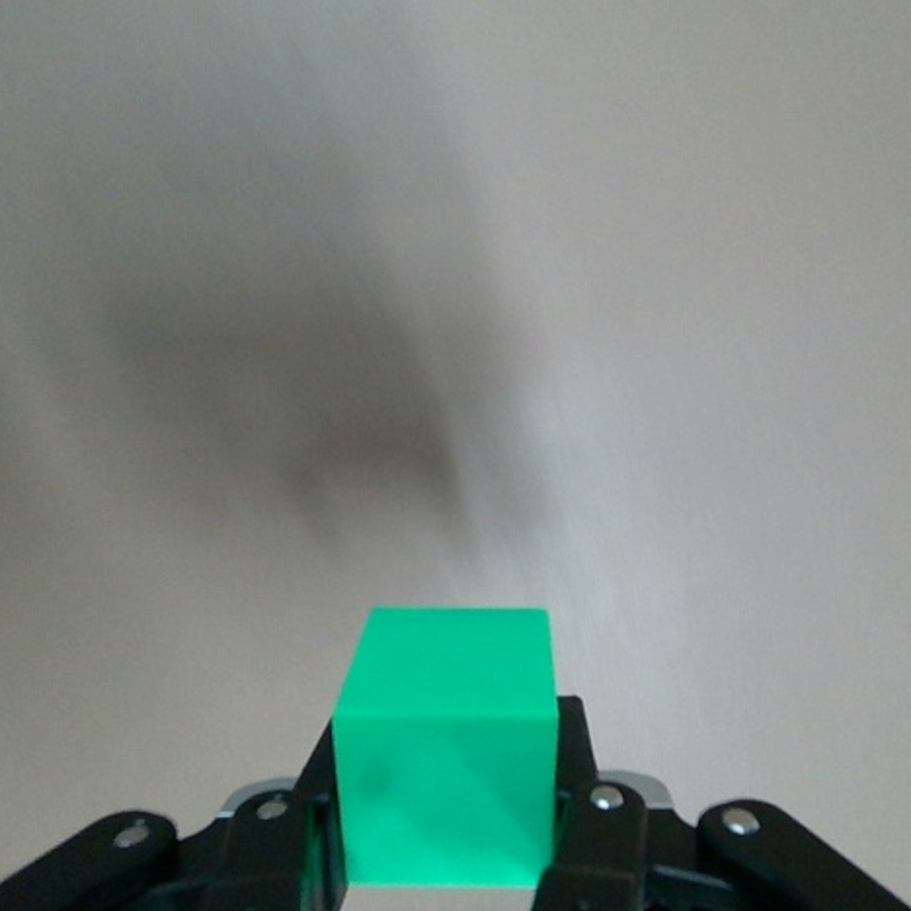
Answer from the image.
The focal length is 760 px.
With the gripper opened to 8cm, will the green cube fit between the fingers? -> Yep
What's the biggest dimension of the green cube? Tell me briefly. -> It's 5.0cm long.
